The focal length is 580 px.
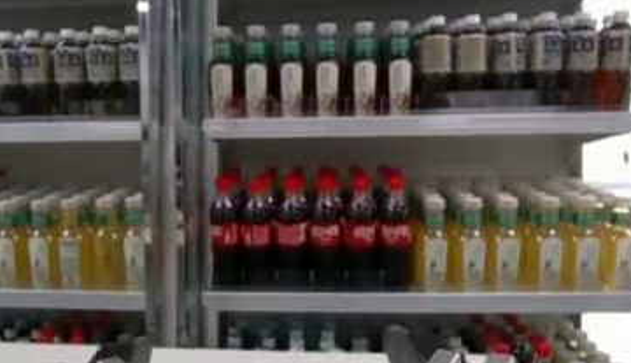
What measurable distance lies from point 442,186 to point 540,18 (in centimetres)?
39.7

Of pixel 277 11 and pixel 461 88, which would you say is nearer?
pixel 461 88

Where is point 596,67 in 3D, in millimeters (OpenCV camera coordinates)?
(539, -217, 1195)

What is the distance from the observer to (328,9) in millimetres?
1424

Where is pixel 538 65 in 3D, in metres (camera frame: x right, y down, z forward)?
(0.431, -0.223, 1.196)

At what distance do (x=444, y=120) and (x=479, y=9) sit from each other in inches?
17.00

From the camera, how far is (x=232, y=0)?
1346 millimetres

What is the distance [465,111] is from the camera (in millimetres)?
1199

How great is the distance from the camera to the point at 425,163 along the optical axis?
148.3 cm

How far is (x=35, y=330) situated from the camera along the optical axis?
4.324 feet

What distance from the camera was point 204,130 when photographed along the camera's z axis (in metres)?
1.16

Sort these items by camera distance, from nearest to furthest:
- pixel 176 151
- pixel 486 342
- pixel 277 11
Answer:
pixel 176 151 < pixel 486 342 < pixel 277 11

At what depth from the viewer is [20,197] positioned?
124.2cm

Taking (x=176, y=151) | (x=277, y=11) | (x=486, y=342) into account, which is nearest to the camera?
(x=176, y=151)

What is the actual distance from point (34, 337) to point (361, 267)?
79.1 centimetres

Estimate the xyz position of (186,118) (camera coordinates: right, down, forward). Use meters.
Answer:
(-0.260, -0.125, 1.156)

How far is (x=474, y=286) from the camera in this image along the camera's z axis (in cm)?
118.4

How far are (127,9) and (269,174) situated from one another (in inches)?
21.07

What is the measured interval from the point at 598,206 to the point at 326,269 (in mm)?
540

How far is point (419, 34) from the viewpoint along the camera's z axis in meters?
1.22

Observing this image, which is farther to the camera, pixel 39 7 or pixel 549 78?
pixel 39 7

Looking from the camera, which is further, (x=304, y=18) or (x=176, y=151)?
(x=304, y=18)

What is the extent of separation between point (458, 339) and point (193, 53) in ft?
2.74
